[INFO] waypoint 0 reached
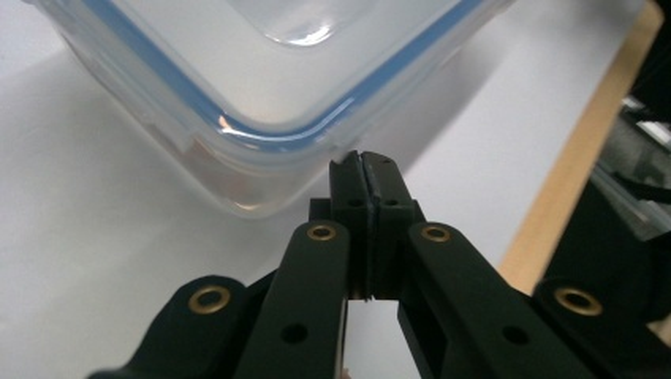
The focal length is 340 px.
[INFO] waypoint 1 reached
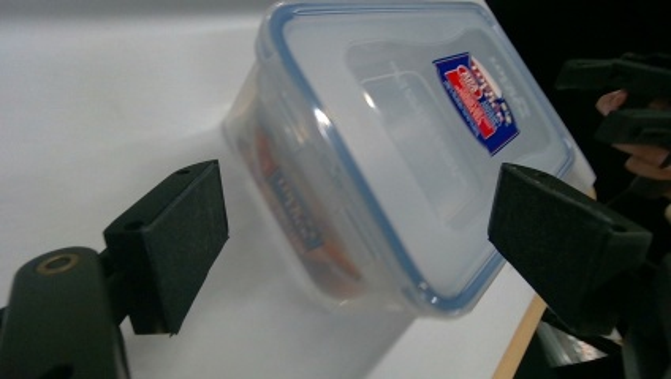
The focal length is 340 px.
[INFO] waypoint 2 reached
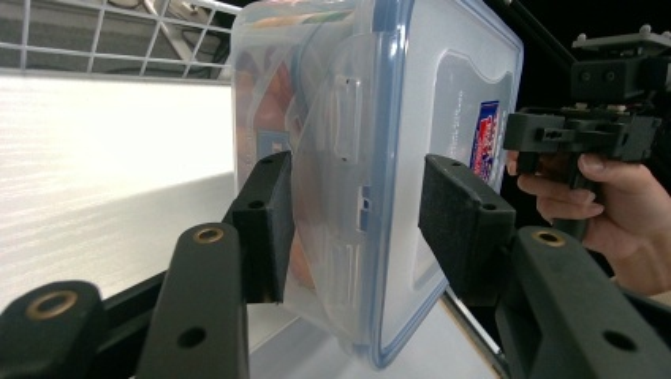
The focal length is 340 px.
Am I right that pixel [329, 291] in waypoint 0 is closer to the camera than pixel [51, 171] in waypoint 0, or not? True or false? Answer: True
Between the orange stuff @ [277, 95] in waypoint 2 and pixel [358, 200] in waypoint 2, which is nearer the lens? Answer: It looks like pixel [358, 200] in waypoint 2 is nearer.
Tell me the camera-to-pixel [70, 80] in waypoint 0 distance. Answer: 134 mm or so.
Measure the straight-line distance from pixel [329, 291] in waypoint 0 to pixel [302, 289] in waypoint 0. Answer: About 5 mm, straight-line.
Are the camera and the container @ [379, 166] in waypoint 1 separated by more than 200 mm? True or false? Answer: False
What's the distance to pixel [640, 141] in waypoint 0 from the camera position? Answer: About 1404 mm from the camera.
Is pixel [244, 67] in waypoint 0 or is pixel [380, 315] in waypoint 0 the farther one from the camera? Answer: It would be pixel [244, 67] in waypoint 0.
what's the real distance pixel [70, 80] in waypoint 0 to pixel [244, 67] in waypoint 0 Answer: I get 68 mm.
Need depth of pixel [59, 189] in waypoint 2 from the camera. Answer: It's 309 mm away.
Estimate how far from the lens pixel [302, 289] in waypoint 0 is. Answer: It's 61 mm away.
